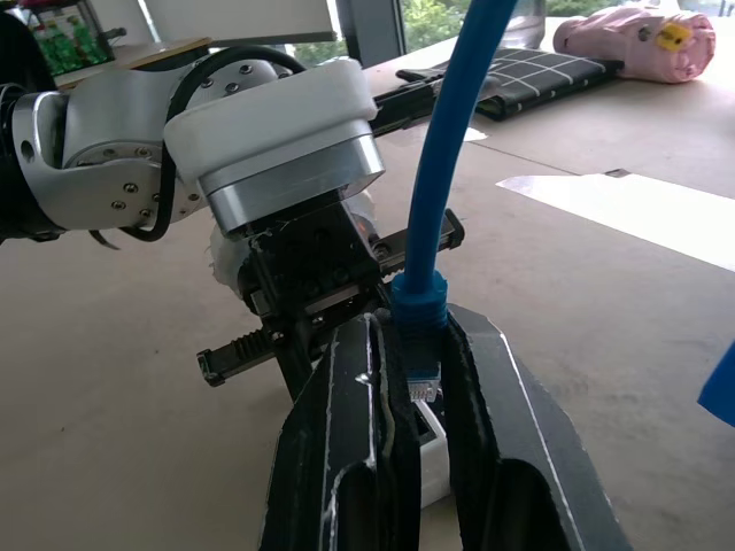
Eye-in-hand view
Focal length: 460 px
From where the picture was taken, the point at (92, 408) is about 0.22 metres away.
The point at (484, 53) is at a depth of 0.06 metres.
The depth at the point at (496, 76) is 0.43 metres.
Between the point at (636, 60) and the point at (540, 269), the lens is nearest to the point at (540, 269).
Of the point at (510, 299) and the point at (211, 77), the one with the larger depth is the point at (510, 299).
